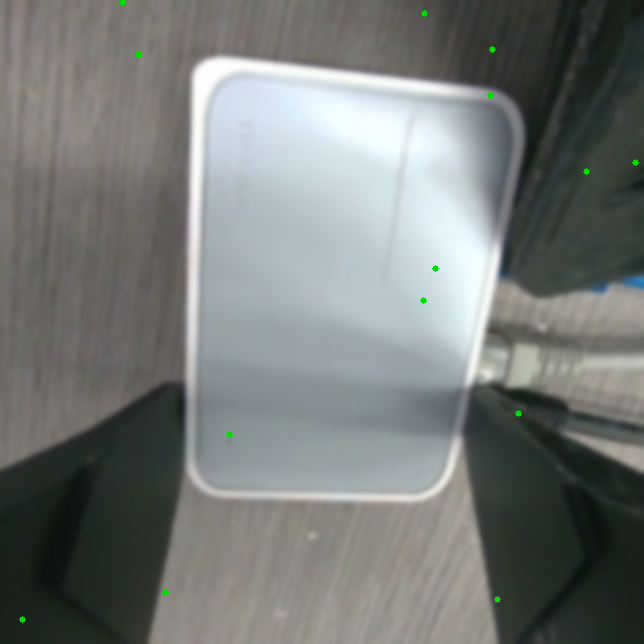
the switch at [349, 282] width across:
7cm
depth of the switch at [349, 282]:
13cm
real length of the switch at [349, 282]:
10cm
